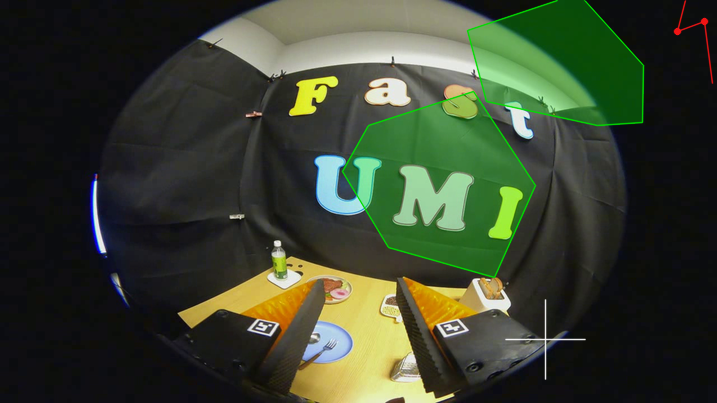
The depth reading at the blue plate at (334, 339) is 41 cm.
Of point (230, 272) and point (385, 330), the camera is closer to point (385, 330).
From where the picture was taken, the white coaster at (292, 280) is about 73 cm away.
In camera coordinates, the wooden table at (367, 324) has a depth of 51 cm.
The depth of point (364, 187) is 88 cm.
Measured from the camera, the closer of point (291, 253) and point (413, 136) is point (413, 136).
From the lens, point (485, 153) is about 73 cm away.
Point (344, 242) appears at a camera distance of 94 cm.
